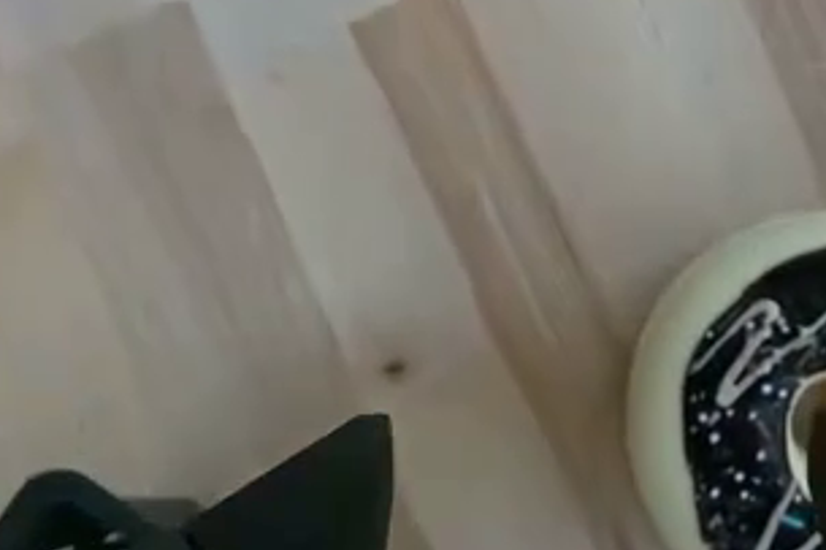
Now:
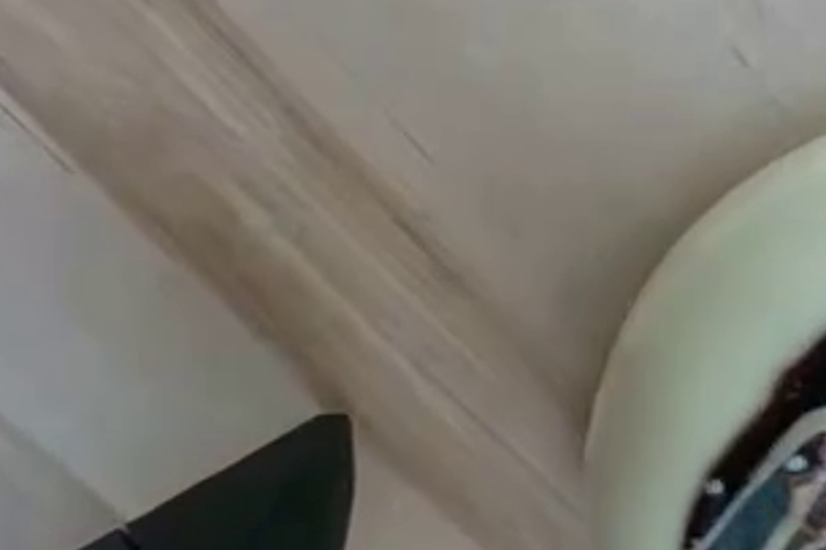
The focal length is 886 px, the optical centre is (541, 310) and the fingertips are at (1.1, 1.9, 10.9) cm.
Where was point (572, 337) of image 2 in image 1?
[634, 306]
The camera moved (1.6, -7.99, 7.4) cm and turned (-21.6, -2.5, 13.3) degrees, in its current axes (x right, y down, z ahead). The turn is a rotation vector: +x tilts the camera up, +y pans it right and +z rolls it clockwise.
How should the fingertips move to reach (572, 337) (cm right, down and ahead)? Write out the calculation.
In image 1: (634, 306)
Lens distortion: small
Without the rotation = (634, 306) rotated by (21.6, 2.5, -13.3) degrees = (638, -72)
Parallax in y = -72 − 337 = -409 px
Pixels from centre = -72 − 310 = -382 px
Depth = (focal length × move down − pixels from centre × move ahead) ÷ parallax = (886 × (-7.99) − (-382) × 7.4) ÷ (-409) = (-7079.14 − (-2826.8)) ÷ (-409) = -4252.34 ÷ (-409) = 10.4 cm
Right of the camera = (x − centre x) × depth ÷ focal length = (572 − 541) × 10.4 ÷ 886 = 0.4 cm
Down from the camera = (y − centre y) × depth ÷ focal length = (337 − 310) × 10.4 ÷ 886 = 0.3 cm
Offset = (right, down, depth) − fingertips = (0.4, 0.3, 10.4) − (1.1, 1.9, 10.9) = (-0.7, -1.6, -0.5) cm
If I closed now, would that point be between the fingertips? maybe
